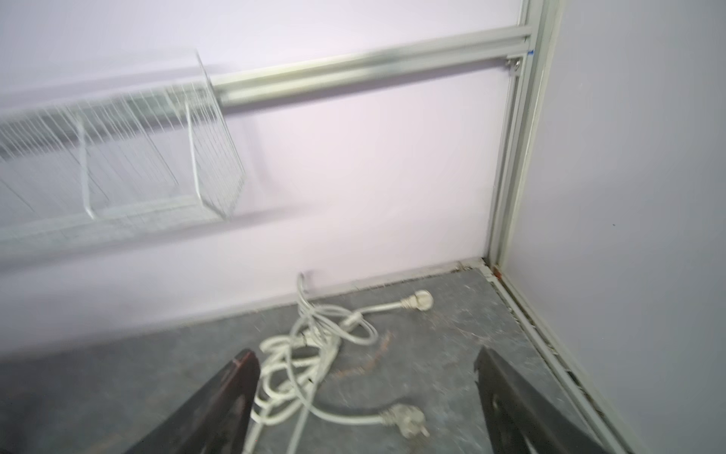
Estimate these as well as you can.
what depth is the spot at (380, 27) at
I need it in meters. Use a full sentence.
From the viewpoint of this photo, the spot at (380, 27) is 0.331 m away.
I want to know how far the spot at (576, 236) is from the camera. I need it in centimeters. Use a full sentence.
The camera is separated from the spot at (576, 236) by 38.3 cm.
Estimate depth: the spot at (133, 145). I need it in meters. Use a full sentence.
The depth of the spot at (133, 145) is 0.372 m.
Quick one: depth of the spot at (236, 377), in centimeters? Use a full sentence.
The depth of the spot at (236, 377) is 8.1 cm.
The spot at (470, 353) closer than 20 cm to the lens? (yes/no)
no
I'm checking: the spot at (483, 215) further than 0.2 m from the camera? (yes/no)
yes
